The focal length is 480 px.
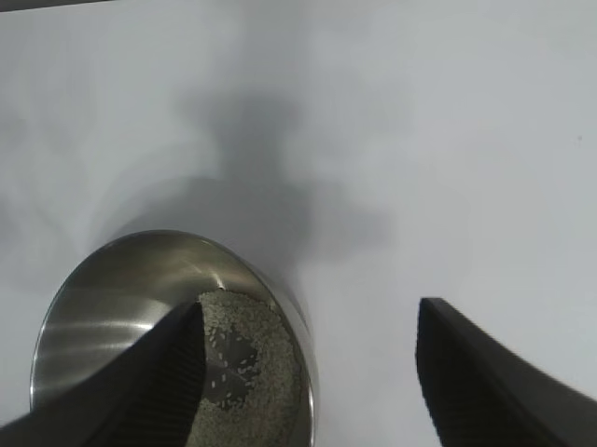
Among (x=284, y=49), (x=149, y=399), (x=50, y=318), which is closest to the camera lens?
(x=149, y=399)

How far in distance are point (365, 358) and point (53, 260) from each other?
28.9 cm

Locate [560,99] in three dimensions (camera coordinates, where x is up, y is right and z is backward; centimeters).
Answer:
(7.7, 17.5, -32.7)

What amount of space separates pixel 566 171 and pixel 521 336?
112mm

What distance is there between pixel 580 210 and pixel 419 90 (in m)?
0.137

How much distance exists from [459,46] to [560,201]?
133 mm

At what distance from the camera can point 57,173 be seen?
0.447m

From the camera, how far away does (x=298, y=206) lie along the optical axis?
370 millimetres

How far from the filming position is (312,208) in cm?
36.7

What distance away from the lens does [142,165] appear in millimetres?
421

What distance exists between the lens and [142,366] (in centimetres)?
8.7

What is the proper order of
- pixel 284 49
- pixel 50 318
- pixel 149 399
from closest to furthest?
pixel 149 399, pixel 50 318, pixel 284 49

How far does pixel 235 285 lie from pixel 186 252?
0.048 m

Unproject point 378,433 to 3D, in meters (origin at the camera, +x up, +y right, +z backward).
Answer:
(-0.149, 0.052, -0.325)

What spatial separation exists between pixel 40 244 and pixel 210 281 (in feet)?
0.594

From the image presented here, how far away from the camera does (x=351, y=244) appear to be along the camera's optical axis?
353mm

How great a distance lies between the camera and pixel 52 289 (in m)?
0.426

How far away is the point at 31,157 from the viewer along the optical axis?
1.510 ft

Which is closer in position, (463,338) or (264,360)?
(463,338)

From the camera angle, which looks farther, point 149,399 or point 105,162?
point 105,162

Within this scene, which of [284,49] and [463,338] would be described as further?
[284,49]

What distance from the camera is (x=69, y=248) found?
42.8 cm

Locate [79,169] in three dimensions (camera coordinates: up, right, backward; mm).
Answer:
(40, -203, -440)
